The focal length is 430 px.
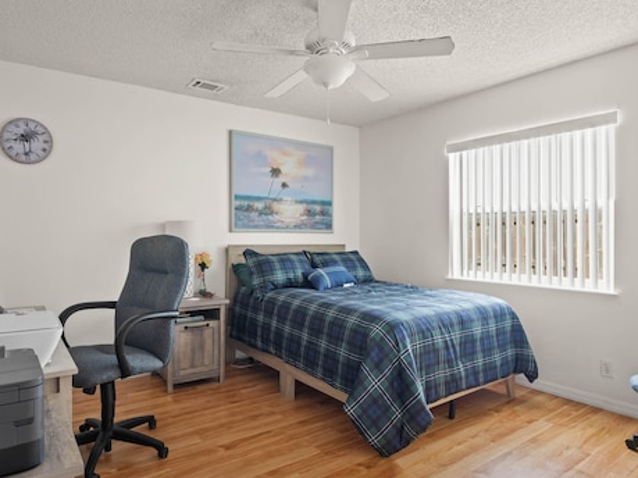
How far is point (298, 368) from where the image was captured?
310 cm

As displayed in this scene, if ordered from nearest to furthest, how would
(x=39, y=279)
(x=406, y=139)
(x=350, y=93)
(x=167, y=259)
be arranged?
(x=167, y=259)
(x=39, y=279)
(x=350, y=93)
(x=406, y=139)

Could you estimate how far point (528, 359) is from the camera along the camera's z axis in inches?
125

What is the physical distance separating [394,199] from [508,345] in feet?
6.59

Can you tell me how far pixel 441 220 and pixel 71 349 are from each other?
328 cm

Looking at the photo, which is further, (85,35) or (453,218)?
(453,218)

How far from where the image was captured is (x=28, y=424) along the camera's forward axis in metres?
0.90

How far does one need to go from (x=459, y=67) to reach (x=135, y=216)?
284 centimetres

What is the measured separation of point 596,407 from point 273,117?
363 centimetres

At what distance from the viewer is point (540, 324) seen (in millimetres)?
3512

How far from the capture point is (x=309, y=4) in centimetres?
232

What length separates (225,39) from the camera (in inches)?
107

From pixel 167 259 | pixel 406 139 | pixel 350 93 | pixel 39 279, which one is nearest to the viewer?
pixel 167 259

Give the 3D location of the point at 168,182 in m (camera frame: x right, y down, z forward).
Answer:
(-1.34, -0.50, 3.70)

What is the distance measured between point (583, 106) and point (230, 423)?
10.9 ft

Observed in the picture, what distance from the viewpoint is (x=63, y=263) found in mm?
3184

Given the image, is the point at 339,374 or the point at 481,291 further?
the point at 481,291

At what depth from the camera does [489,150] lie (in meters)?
3.84

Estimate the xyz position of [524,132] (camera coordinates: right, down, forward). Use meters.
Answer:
(1.64, -0.86, 3.54)

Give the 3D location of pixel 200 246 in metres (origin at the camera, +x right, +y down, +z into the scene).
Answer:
(-1.10, 0.07, 3.88)

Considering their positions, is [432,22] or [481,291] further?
[481,291]

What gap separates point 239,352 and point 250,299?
2.21 feet

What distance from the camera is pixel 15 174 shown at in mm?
3003
